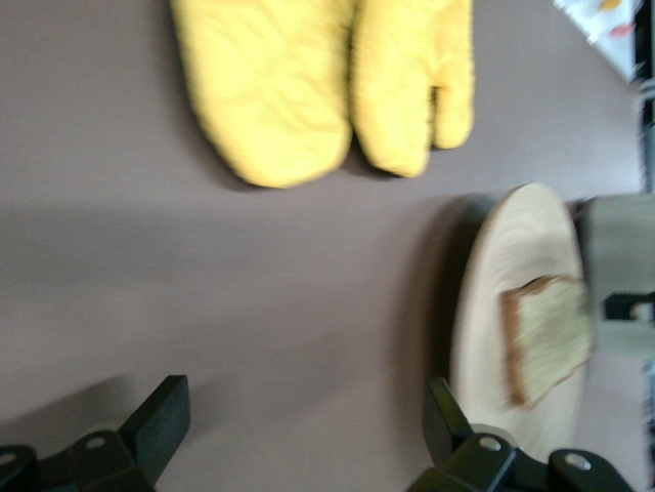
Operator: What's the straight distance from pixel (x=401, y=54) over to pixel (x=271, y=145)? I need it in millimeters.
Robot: 103
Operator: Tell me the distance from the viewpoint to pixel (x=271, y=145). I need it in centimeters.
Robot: 17.9
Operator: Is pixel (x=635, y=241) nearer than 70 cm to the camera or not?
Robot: Yes
